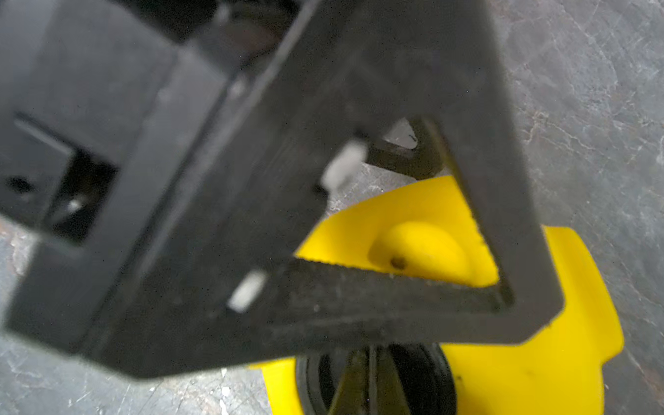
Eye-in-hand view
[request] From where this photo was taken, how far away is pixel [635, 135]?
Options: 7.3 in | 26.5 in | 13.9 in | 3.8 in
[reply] 7.3 in
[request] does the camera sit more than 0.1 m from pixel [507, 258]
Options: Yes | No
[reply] No
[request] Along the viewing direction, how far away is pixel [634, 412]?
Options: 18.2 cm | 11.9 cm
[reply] 18.2 cm
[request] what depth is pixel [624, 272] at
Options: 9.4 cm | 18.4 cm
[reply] 18.4 cm
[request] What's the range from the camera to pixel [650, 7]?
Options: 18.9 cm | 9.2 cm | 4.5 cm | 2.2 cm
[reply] 18.9 cm
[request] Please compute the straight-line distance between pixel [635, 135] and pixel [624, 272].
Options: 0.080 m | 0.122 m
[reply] 0.080 m
